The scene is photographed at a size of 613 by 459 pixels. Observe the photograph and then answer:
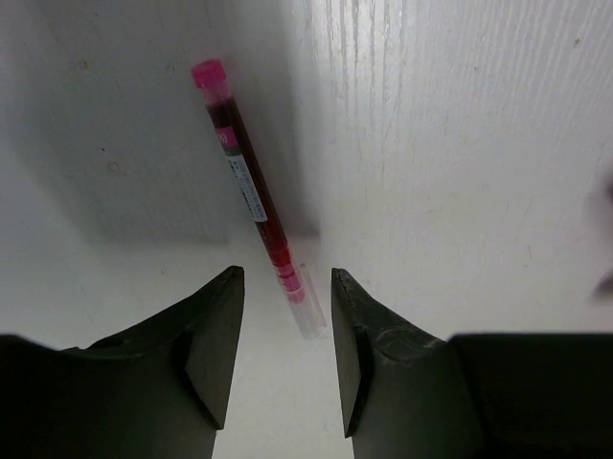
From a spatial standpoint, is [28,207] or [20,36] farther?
[28,207]

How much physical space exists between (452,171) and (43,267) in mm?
176

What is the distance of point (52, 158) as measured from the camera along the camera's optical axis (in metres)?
0.129

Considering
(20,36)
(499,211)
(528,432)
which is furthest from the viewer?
(499,211)

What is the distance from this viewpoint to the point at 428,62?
122 millimetres

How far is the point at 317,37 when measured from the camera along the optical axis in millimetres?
113

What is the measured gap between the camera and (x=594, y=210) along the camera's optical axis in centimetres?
17.5

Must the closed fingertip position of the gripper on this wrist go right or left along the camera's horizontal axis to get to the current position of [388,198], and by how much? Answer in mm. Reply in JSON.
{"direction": "right", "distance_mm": 42}

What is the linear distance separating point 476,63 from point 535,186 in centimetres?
6.8

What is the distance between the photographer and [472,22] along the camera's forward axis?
115mm

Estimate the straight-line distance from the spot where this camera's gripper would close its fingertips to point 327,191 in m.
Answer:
0.037

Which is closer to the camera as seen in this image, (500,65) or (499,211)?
(500,65)

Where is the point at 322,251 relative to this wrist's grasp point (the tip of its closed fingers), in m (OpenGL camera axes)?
(0.016, 0.009, -0.022)

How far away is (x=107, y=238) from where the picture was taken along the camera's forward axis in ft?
0.503

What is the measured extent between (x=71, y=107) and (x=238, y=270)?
0.077m

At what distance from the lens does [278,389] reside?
250 mm

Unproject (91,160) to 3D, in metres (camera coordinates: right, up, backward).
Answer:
(-0.073, 0.026, -0.130)

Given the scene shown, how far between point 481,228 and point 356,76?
97mm

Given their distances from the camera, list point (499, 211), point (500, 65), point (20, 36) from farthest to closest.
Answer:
point (499, 211) → point (500, 65) → point (20, 36)

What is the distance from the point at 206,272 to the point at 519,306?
181 millimetres

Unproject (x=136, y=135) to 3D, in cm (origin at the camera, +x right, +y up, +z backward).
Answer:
(-5.5, 3.3, -12.6)

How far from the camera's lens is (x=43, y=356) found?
0.130ft

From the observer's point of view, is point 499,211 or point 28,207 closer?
point 28,207

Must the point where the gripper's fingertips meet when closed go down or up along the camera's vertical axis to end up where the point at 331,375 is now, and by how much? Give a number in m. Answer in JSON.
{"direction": "down", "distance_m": 0.077}

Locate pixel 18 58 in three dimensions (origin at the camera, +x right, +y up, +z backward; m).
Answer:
(-0.081, 0.051, -0.108)

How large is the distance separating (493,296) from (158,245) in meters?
0.179

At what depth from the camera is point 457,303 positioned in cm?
21.0
